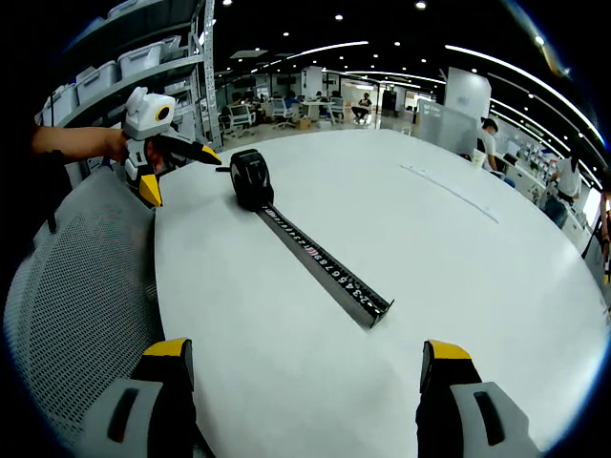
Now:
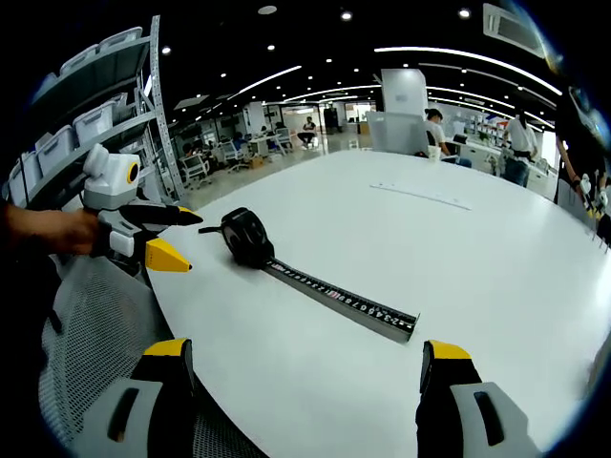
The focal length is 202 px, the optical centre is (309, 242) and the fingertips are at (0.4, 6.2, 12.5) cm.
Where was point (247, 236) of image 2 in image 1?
[248, 175]
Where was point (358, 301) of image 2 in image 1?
[333, 265]
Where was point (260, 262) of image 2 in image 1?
[256, 206]
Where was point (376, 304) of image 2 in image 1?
[351, 275]
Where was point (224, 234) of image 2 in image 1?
[231, 172]
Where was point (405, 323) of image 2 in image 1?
[374, 305]
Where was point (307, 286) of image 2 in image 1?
[290, 237]
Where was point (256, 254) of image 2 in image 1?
[253, 196]
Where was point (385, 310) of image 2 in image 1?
[358, 284]
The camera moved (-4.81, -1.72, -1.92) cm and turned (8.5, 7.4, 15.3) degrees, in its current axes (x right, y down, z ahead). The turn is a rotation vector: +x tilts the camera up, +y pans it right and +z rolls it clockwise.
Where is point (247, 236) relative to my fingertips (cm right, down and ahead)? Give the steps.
Same point in image 1: (248, 175)
Lens distortion: too large to triangulate
Estimated depth ≈ 28.4 cm
Right of the camera ≈ -8.9 cm
Down from the camera ≈ -0.9 cm
Offset = (right, down, depth) − fingertips = (-8.9, -0.9, 28.4) − (0.4, 6.2, 12.5) = (-9.3, -7.1, 15.9) cm
Between the fingers? no
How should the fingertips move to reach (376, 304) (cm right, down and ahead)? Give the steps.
Same point in image 1: (351, 275)
Lens distortion: too large to triangulate
Estimated depth ≈ 21.0 cm
Right of the camera ≈ 7.5 cm
Down from the camera ≈ 7.0 cm
Offset = (right, down, depth) − fingertips = (7.5, 7.0, 21.0) − (0.4, 6.2, 12.5) = (7.1, 0.8, 8.5) cm
Between the fingers? no
